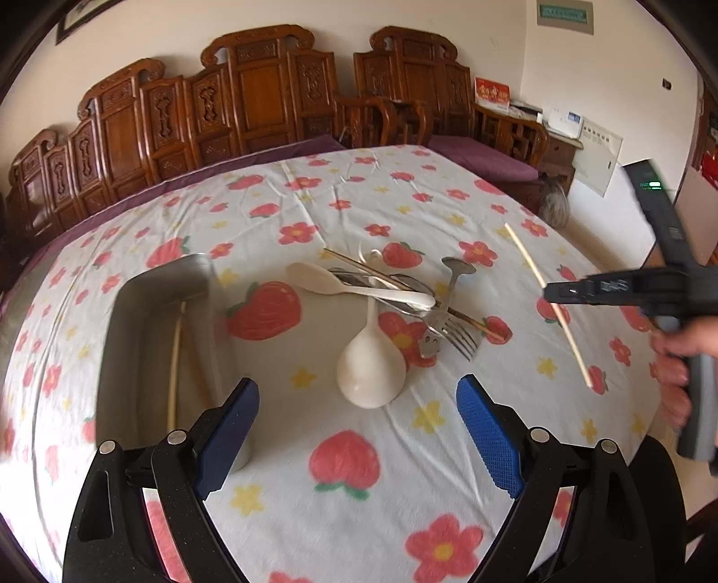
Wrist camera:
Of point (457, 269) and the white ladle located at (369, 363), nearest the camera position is the white ladle located at (369, 363).
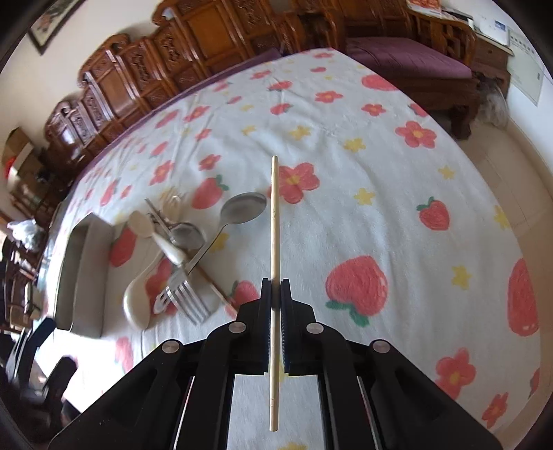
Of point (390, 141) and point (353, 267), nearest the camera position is point (353, 267).
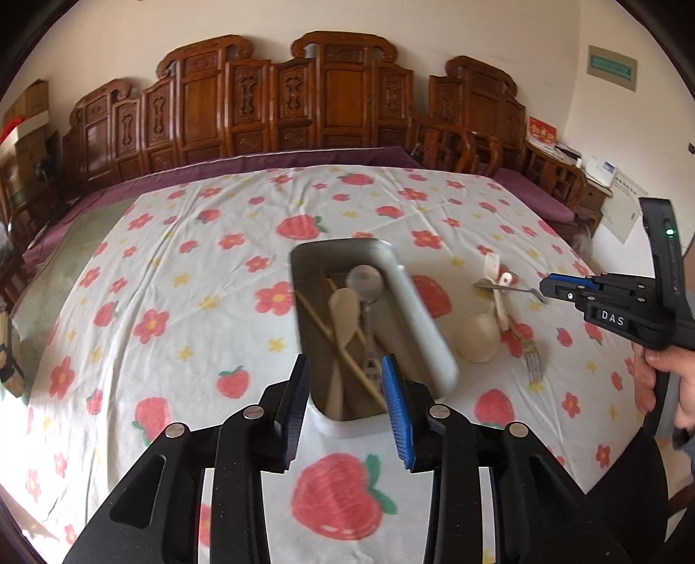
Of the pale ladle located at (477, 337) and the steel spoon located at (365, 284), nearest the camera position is the pale ladle.
